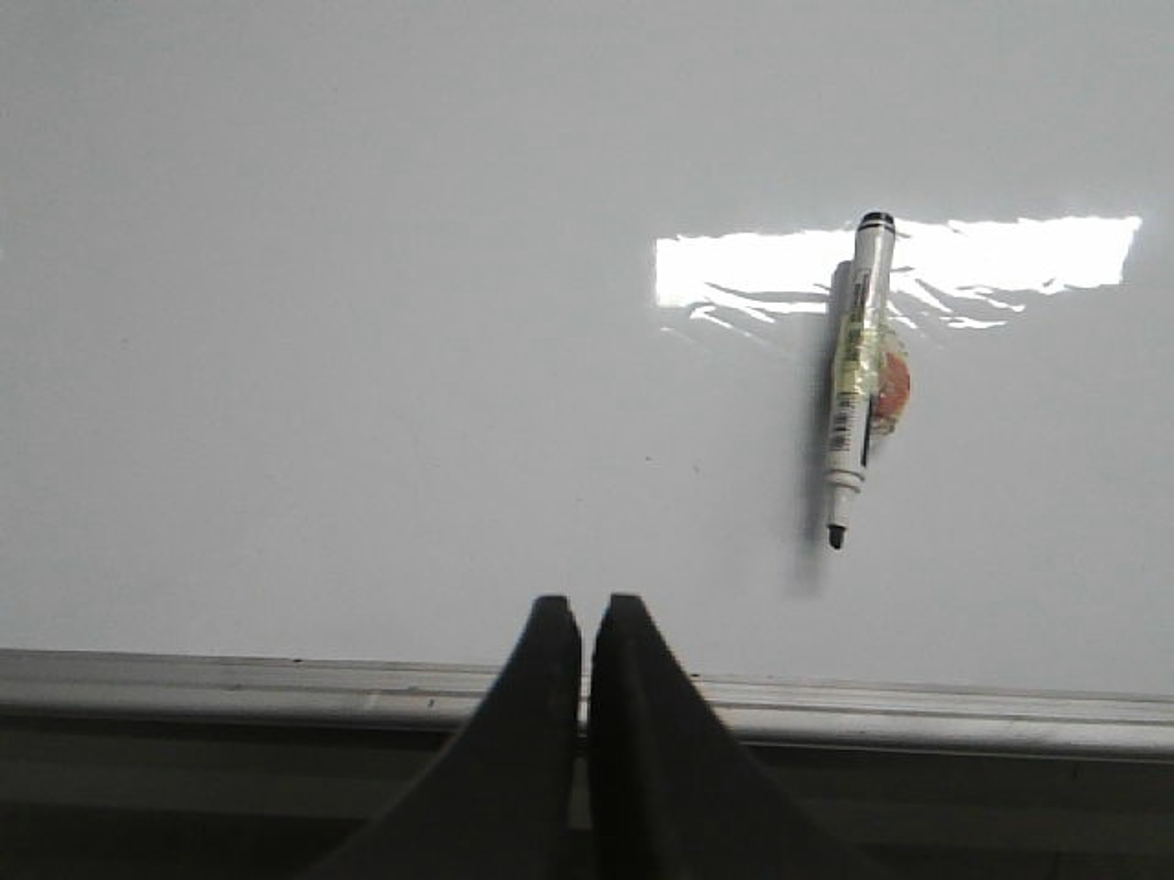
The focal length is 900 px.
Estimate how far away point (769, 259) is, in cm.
37.8
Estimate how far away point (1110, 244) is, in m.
0.38
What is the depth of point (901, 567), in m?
0.33
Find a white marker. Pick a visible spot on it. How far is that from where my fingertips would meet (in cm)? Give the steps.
Where the fingertips would meet: at (585, 660), depth ~ 11.6 cm
White marker: at (857, 347), depth ~ 33.9 cm
Ahead = object depth - fingertip depth = 33.9 - 11.6 = 22.3 cm
Right of the fingertips ~ 10.1 cm
Down from the fingertips ~ -5.4 cm
Distance = sqrt(ahead**2 + right**2 + down**2) = sqrt(22.3**2 + 10.1**2 + (-5.4)**2) = 25.1 cm
